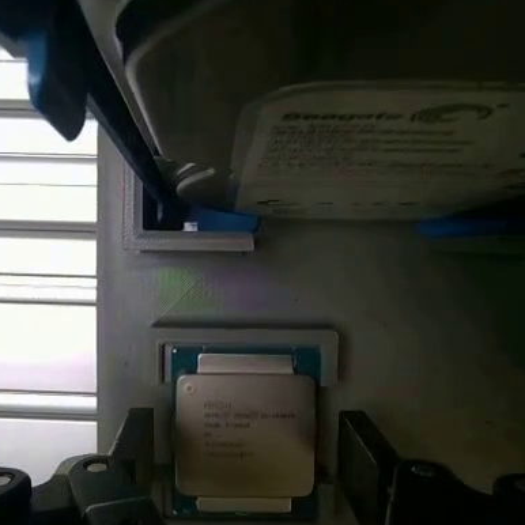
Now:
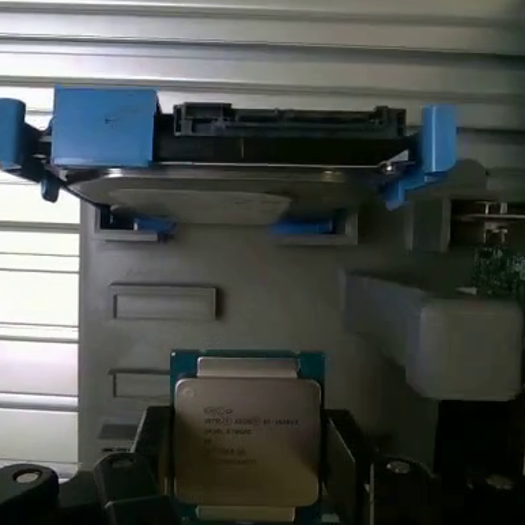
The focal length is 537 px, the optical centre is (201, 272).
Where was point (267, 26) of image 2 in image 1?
out of view
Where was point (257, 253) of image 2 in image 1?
[399, 268]
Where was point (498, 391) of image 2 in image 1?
out of view
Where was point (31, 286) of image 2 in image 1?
[16, 327]
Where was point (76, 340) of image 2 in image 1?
[93, 416]
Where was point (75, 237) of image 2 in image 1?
[88, 245]
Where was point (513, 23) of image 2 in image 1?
out of view
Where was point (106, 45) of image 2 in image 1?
out of view
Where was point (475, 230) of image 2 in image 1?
out of view
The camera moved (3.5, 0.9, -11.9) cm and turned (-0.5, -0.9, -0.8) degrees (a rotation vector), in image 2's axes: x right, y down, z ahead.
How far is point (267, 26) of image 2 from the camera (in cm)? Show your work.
Same point in image 1: out of view, so can't triangulate
Depth by eye ≈ 28.8 cm
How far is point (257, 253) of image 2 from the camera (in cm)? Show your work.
Same point in image 1: (399, 268)
Lens distortion: small
Corrected for the turn = (399, 268) rotated by (0.5, 0.9, 0.8) degrees = (409, 266)
Shift in x = 409 - 257 = 152 px
Pixels from centre = 409 - 201 = 208 px
Depth = (focal length × move right - pixels from centre × move ahead) / shift = (537 × 3.5 - 208 × (-11.9)) / 152 = (1879.5 - (-2475.2)) / 152 = 4354.7 / 152 = 28.6 cm
